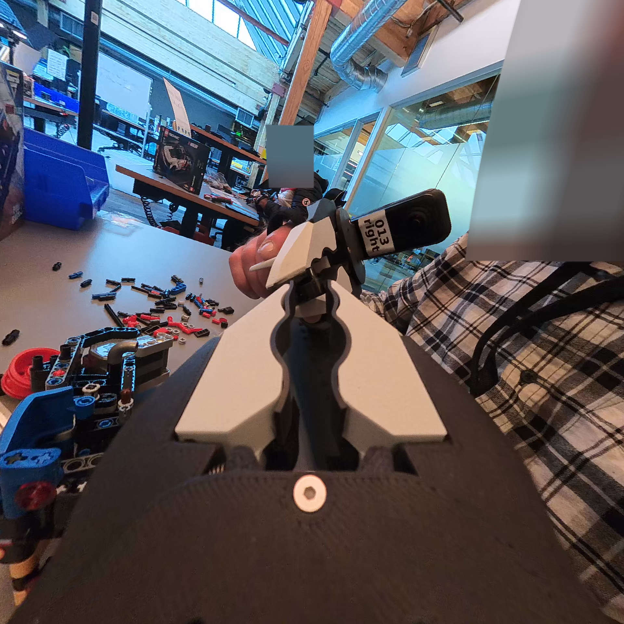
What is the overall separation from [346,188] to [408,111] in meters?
1.418

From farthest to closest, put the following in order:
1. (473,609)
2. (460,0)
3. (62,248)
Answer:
(460,0) → (62,248) → (473,609)

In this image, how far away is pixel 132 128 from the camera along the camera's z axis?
4.760 meters

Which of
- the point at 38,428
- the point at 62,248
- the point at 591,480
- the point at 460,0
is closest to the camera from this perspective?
the point at 38,428

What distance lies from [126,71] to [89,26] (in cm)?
440.4

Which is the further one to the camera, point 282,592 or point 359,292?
point 359,292

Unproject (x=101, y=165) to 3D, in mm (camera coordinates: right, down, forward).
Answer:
(-434, -303, 541)

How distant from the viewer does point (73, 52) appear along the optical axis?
4.332 meters

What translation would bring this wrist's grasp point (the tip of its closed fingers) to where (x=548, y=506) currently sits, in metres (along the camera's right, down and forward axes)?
(0.160, 0.148, 0.026)

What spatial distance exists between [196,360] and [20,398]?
18.8 cm

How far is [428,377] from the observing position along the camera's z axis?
0.078 meters

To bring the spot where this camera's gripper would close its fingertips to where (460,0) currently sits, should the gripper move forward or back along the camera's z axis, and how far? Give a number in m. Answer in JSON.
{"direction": "forward", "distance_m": 2.532}

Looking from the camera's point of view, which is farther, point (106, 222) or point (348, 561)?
point (106, 222)

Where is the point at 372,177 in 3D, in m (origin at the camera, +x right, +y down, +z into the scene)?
(0.903, -2.008, 3.921)

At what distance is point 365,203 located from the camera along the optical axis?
161.09 inches

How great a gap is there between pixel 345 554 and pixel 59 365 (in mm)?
189

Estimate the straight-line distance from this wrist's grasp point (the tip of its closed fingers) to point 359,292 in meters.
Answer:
0.108

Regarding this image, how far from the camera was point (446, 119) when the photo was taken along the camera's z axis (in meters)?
3.155

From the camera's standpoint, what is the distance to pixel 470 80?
8.028 ft

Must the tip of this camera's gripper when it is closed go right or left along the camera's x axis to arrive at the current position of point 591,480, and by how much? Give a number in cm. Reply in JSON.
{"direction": "right", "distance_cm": 17.8}

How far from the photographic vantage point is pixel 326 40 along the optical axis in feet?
14.719

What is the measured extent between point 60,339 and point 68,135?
4757mm

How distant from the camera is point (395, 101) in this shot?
3.554 meters

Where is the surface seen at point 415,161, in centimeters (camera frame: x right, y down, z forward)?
(132.9, -192.9, 336.0)

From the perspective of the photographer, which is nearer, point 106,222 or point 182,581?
point 182,581

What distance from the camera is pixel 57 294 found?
0.929ft

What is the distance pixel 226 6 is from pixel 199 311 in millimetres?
7312
